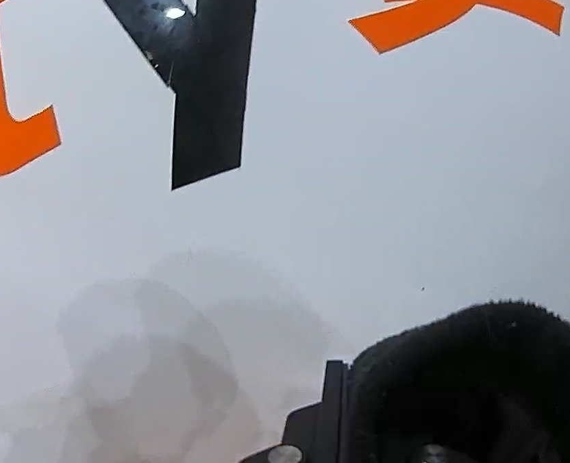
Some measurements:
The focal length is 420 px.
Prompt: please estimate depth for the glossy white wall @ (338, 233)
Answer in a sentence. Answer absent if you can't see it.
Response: The camera's distance to the glossy white wall @ (338, 233) comes out to 0.637 m.

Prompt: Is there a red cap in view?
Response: no

